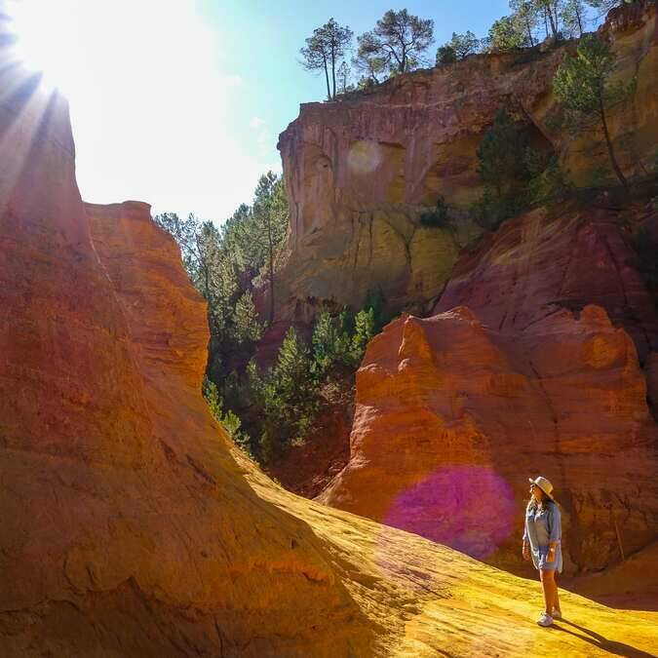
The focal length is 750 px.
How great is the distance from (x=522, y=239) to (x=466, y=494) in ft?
39.4

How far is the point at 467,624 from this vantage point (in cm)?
756

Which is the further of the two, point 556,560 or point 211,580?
point 556,560

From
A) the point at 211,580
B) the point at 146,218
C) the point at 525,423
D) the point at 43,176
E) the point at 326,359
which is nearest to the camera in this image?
the point at 211,580

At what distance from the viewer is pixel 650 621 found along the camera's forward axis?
30.3 ft

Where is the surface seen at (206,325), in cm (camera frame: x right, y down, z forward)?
(-222, -7, 1362)

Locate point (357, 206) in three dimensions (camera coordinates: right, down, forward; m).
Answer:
(1.68, -7.31, 44.72)

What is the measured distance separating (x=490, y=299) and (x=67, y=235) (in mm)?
19717

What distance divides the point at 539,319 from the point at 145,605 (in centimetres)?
1794

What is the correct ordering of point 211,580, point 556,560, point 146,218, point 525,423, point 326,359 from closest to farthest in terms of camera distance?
point 211,580 < point 556,560 < point 146,218 < point 525,423 < point 326,359

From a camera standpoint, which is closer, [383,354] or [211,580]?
[211,580]

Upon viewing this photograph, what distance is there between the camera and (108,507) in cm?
544

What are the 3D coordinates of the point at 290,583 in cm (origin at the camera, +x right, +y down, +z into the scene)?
(-32, 217, 642)

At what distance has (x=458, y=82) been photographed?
4309 centimetres

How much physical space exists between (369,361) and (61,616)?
1631 centimetres

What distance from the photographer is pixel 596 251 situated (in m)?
22.9

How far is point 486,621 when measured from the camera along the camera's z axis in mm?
7824

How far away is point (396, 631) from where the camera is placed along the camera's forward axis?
683 cm

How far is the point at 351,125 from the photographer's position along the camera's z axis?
46.0m

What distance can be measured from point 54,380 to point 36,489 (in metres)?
1.03

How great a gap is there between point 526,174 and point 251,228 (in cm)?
2637

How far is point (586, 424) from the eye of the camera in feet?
56.7

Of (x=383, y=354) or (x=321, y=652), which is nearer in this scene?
(x=321, y=652)
